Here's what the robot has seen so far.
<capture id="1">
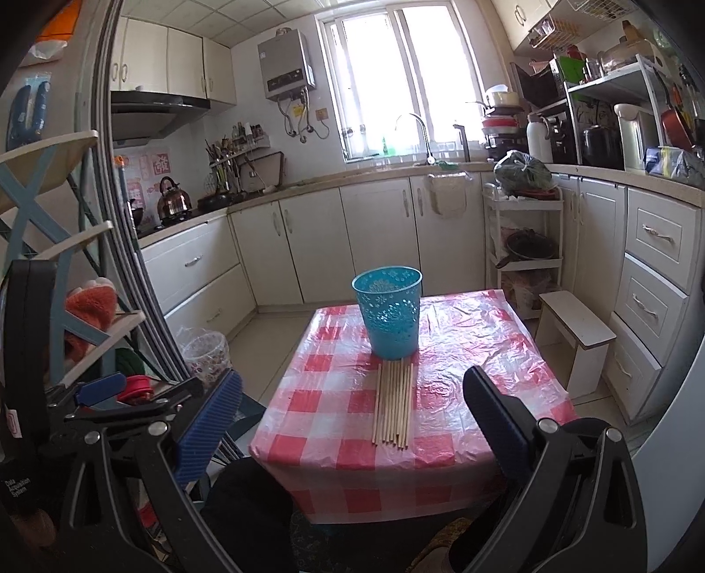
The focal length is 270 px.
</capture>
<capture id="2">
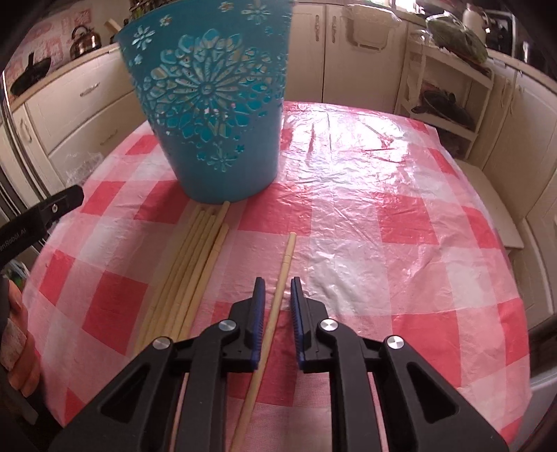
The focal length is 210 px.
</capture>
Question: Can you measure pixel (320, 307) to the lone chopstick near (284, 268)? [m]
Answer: 0.05

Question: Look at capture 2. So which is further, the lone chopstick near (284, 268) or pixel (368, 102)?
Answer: pixel (368, 102)

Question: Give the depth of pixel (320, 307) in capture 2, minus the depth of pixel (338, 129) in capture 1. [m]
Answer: -1.59

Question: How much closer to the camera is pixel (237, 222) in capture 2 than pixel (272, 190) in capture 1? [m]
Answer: 1.62

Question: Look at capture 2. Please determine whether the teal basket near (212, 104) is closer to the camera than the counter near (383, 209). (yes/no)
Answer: yes

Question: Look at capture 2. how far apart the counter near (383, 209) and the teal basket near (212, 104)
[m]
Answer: 0.15

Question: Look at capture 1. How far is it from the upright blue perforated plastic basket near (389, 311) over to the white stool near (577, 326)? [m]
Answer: 0.74

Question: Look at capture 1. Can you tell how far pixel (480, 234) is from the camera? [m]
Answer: 1.29

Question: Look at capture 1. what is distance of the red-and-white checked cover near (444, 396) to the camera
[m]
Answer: 0.41

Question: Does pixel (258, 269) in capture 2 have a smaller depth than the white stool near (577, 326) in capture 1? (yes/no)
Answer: yes

